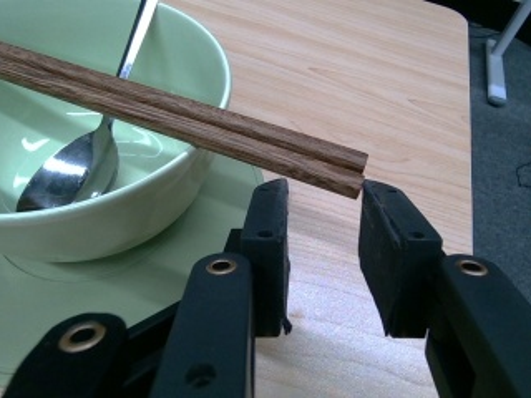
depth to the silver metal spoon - 6 in.
